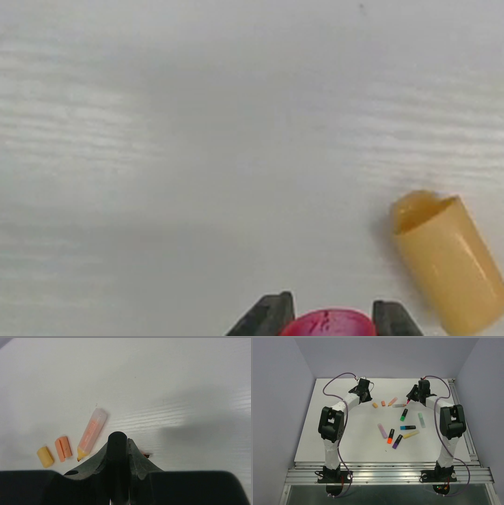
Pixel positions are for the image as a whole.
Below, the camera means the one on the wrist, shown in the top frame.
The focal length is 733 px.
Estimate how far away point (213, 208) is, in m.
0.216
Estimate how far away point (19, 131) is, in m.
0.201
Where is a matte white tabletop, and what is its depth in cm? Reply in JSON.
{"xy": [38, 53], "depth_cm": 19.9}
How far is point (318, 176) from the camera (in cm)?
22.1
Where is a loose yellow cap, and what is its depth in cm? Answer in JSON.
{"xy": [450, 264], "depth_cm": 21.8}
